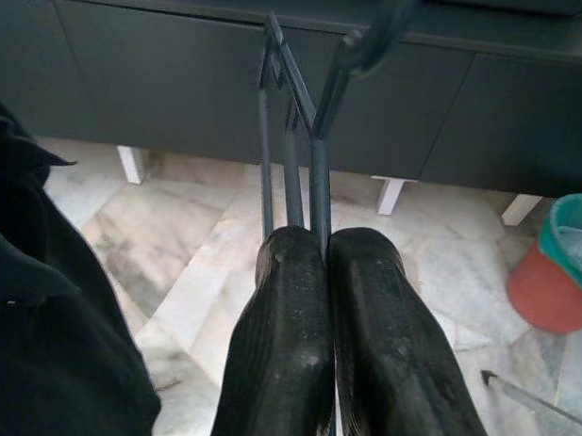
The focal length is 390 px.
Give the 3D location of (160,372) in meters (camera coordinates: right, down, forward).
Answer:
(-0.270, 0.322, 0.804)

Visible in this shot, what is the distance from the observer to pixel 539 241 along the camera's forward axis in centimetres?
83.4

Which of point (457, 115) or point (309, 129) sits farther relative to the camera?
point (457, 115)

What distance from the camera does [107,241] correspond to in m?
0.99

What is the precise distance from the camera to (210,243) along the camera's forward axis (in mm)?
1004

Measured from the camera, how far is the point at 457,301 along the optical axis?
3.111ft

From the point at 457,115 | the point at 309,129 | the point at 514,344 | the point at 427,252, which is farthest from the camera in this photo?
the point at 427,252

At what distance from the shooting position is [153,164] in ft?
3.85

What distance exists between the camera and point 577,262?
2.446 ft

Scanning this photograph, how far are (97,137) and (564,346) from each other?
1.19 m

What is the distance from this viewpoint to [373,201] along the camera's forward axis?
1.14 metres

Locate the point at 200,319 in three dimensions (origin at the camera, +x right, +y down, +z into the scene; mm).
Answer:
(-204, 231, 876)

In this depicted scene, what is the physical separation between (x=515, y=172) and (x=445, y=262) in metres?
0.29

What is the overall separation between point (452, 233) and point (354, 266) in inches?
43.52

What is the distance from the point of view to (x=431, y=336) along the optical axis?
0.06 m

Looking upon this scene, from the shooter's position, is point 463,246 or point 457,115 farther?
point 463,246

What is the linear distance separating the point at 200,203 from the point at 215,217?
0.07 m

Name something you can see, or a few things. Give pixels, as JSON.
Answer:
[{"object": "dark wires", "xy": [316, 171]}]
